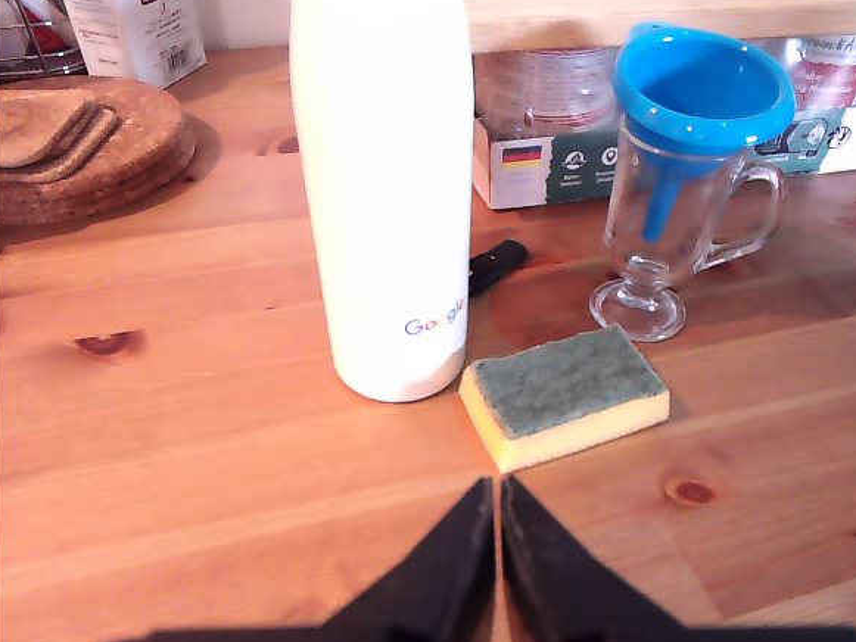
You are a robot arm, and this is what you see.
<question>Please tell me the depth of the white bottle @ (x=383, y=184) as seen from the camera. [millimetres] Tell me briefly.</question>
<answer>Looking through the camera, the white bottle @ (x=383, y=184) is about 247 millimetres away.</answer>
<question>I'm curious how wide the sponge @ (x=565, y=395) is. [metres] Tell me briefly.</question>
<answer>The real-world width of the sponge @ (x=565, y=395) is close to 0.055 metres.</answer>
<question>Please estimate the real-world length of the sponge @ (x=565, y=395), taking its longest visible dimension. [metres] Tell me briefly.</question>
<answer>In real life, the sponge @ (x=565, y=395) is about 0.086 metres long.</answer>
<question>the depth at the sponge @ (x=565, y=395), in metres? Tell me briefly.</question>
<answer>Seen from the camera, the sponge @ (x=565, y=395) lies at a depth of 0.297 metres.</answer>
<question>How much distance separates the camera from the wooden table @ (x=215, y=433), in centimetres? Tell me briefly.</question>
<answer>Measured from the camera, the wooden table @ (x=215, y=433) is 31.4 centimetres away.</answer>
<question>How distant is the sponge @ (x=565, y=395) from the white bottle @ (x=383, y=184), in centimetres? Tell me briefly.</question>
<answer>The real-world distance between the white bottle @ (x=383, y=184) and the sponge @ (x=565, y=395) is approximately 12.1 centimetres.</answer>
